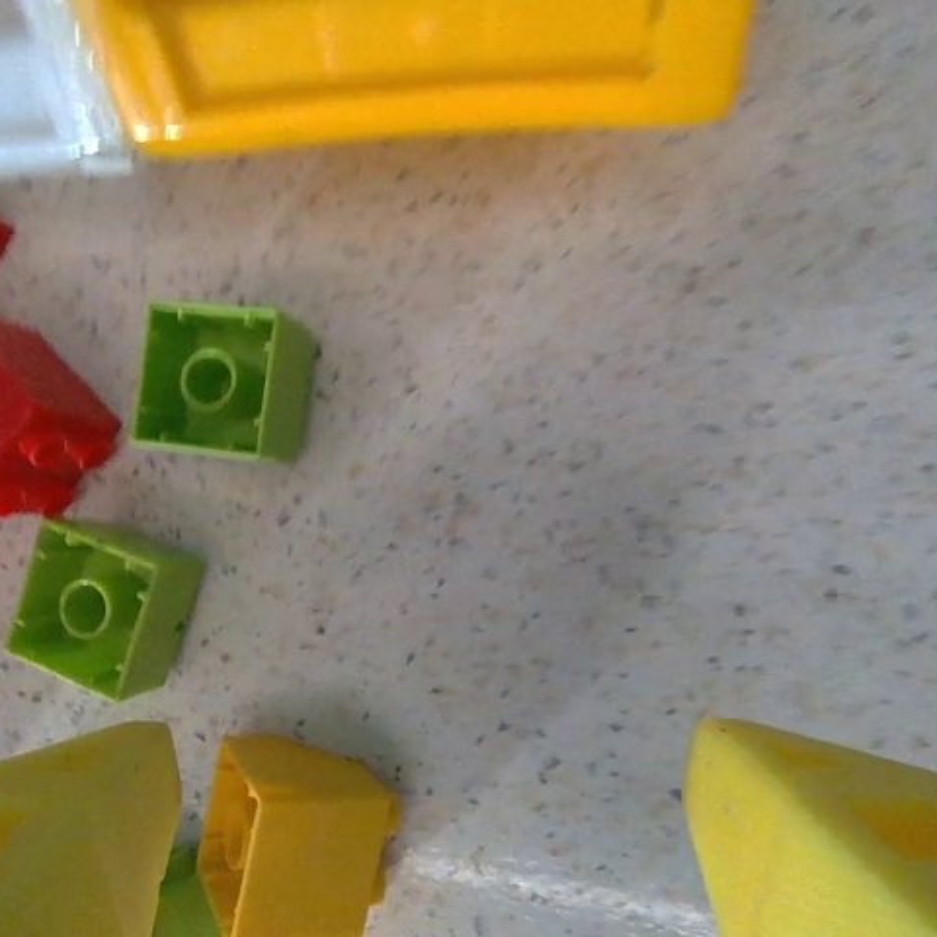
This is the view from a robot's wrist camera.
- Suppose a check flags an error unless the green brick near [106, 610] sits right of the gripper from the camera's view. Would the check pass?
[A] yes
[B] no
- [B] no
- To get farther from the green brick near [106, 610], which way should the gripper slide sideways in the camera's view, left or right?
[A] right
[B] left
- [A] right
- If you faced the camera, which of your ears, right or left, would be nearer to the yellow bin near [209, 77]?
[A] left
[B] right
- [B] right
